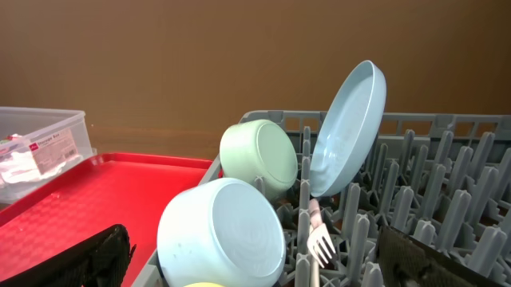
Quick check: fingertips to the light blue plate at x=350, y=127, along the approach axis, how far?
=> 0.28 m
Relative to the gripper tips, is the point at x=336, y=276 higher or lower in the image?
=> lower
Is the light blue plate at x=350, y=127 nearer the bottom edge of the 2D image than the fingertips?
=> no
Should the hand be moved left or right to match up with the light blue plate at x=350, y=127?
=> right
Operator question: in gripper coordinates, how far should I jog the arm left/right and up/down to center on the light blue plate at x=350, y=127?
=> 0.14 m to the right / 0.07 m down
